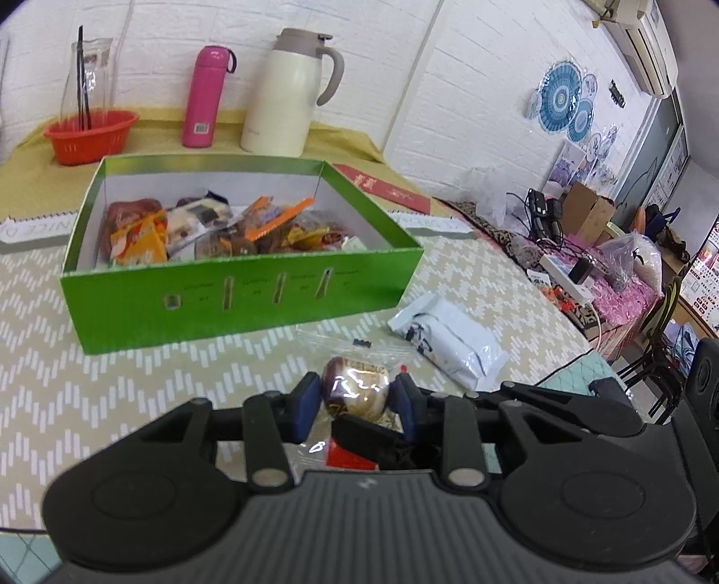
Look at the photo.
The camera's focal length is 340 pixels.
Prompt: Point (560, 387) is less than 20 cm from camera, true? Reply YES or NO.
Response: NO

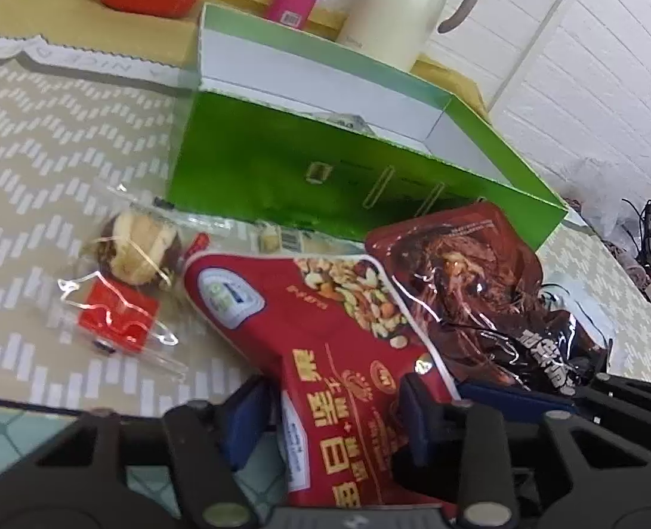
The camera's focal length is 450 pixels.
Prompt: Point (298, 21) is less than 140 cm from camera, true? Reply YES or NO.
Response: YES

